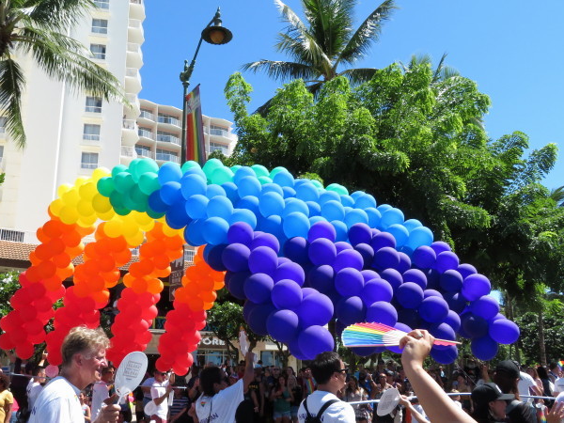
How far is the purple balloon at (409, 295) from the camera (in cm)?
657.0
